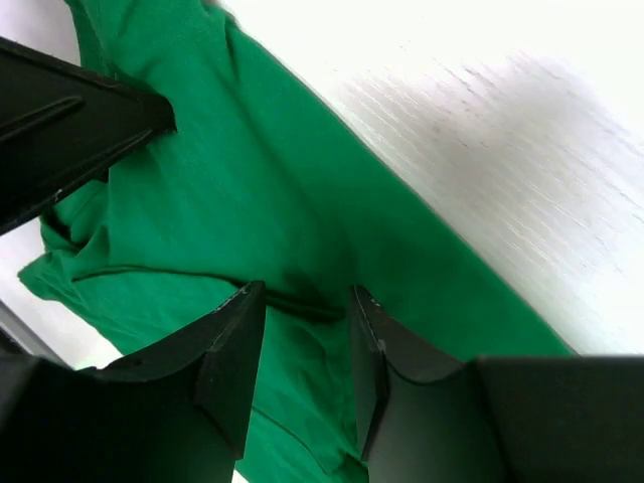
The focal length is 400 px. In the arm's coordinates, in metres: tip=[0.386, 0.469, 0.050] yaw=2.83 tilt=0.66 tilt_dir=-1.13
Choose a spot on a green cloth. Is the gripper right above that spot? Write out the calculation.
Green cloth: pixel (265, 190)
Going straight down, the gripper lands at: (333, 266)
Gap right in the image ≈ -0.032 m
Gap up in the image ≈ 0.030 m
Image right, in the arm's axes = (cos(yaw), sin(yaw)) = (cos(2.83), sin(2.83)) = (-0.952, 0.307)
Image up, in the arm's axes = (-sin(yaw), cos(yaw)) = (-0.307, -0.952)
Move = gap right × image right + gap up × image up = -0.032 × (-0.952, 0.307) + 0.030 × (-0.307, -0.952) = (0.021, -0.038) m
New position = tip + move = (0.386, 0.469) + (0.021, -0.038) = (0.407, 0.431) m
Distance to move = √(0.021² + (-0.038)²) = 0.043 m
Lined up (within 0.02 m)? 0.043 ≥ 0.02, so no
